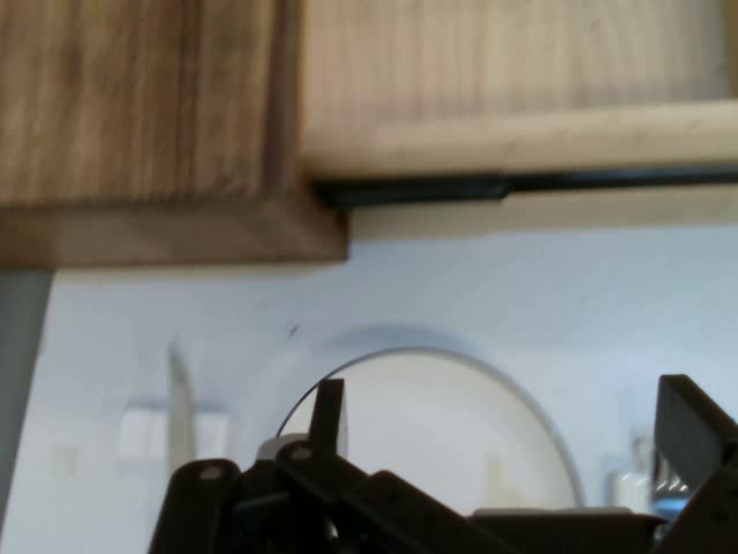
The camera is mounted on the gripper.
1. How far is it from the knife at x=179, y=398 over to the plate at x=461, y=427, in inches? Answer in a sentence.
The Euclidean distance from the knife at x=179, y=398 to the plate at x=461, y=427 measures 7.5in.
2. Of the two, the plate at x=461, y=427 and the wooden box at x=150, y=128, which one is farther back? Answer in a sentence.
For the plate at x=461, y=427 versus the wooden box at x=150, y=128, the deeper object is the plate.
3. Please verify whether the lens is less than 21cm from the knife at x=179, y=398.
no
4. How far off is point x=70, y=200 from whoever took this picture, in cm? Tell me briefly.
From the lens, point x=70, y=200 is about 36.2cm away.
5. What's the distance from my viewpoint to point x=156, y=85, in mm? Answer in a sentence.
Seen from the camera, point x=156, y=85 lies at a depth of 368mm.
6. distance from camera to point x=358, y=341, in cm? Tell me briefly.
Point x=358, y=341 is at a depth of 45.6cm.
